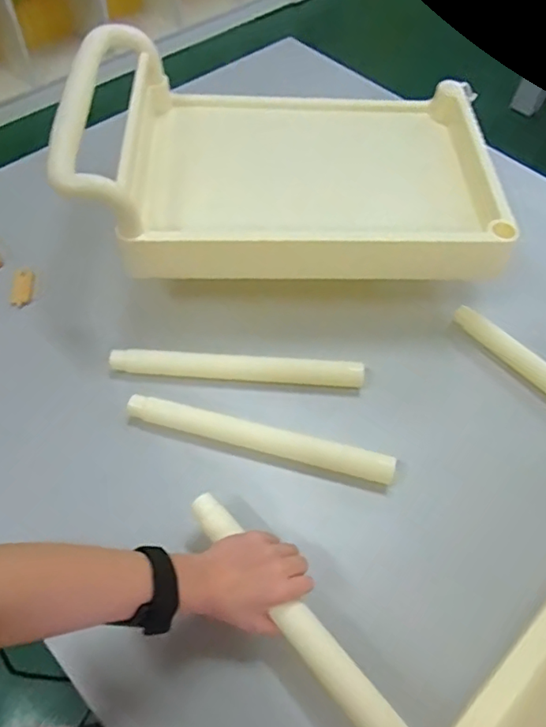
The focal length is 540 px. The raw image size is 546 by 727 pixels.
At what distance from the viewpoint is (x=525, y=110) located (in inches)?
96.98

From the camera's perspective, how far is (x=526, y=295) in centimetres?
81.6

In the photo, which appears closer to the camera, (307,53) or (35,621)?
(35,621)

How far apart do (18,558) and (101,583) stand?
0.196 feet

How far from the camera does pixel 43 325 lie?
27.85 inches

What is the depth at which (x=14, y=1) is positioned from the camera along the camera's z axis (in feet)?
6.65

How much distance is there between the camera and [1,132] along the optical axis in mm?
2376

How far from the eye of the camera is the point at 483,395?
652 millimetres

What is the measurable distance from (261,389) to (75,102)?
1.329 feet

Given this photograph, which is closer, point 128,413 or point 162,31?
point 128,413

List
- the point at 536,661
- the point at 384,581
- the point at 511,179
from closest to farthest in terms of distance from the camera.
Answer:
the point at 536,661 < the point at 384,581 < the point at 511,179

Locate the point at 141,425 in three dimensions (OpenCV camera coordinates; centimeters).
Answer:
(-15.5, 7.3, 64.0)

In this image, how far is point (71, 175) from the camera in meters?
0.56

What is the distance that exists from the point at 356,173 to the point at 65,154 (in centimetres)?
43.5

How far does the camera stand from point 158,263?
65.2 centimetres

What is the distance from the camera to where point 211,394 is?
2.231 ft

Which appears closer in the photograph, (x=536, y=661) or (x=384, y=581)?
(x=536, y=661)

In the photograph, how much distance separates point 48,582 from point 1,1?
2.40 m

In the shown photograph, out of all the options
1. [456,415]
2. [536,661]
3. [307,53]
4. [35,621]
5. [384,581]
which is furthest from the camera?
[307,53]

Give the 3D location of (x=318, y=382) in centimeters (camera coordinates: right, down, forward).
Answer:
(5.7, 2.4, 67.7)

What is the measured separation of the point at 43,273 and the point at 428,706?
0.68 m

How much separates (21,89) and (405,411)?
2396mm

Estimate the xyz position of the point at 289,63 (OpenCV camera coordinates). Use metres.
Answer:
(0.031, -0.584, 1.053)
